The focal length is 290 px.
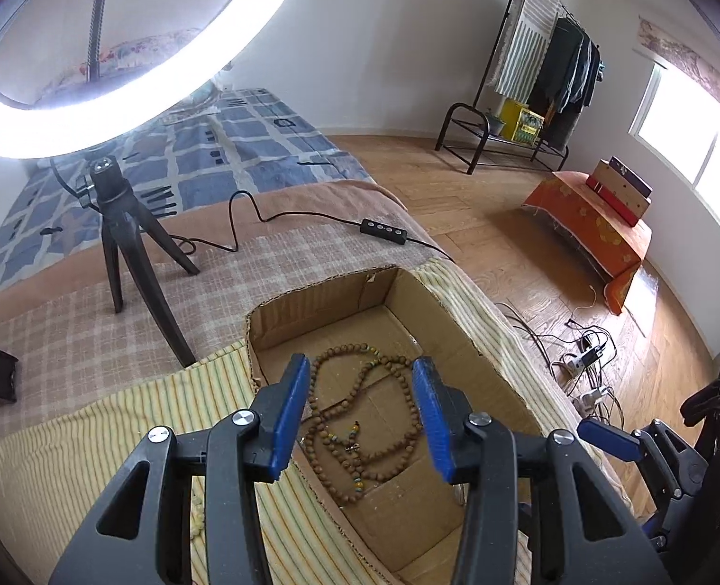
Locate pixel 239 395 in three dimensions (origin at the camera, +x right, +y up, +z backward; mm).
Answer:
(-109, -93, -237)

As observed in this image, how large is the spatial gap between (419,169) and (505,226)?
0.54 meters

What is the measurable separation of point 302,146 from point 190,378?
60.4 centimetres

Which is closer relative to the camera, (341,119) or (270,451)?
(270,451)

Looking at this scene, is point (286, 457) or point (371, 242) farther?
point (371, 242)

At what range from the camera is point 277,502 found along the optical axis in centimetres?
18.2

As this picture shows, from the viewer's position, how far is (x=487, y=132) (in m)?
1.35

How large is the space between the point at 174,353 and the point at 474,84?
2.31 metres

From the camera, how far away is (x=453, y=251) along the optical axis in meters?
1.00

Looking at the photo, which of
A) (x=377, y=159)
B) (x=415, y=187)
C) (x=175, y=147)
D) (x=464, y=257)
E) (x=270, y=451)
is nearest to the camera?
(x=270, y=451)

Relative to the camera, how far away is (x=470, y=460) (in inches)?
2.51

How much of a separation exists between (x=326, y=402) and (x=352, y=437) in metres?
0.04

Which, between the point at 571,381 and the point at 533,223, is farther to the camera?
the point at 533,223

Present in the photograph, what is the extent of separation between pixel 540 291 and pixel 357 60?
1464 mm

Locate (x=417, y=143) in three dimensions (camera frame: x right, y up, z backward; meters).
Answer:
(0.381, 0.976, -1.722)

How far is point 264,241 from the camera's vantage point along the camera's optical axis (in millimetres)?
371

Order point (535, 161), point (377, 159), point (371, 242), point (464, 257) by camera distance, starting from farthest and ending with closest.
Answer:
point (535, 161) > point (377, 159) > point (464, 257) > point (371, 242)

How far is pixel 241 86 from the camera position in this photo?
1075mm

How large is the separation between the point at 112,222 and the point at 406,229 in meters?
0.39

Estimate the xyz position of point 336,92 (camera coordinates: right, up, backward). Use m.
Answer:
(-0.131, 1.105, -1.341)

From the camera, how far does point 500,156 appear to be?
199.5cm

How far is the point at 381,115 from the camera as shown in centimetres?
158.5

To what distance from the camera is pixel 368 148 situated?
149.5cm
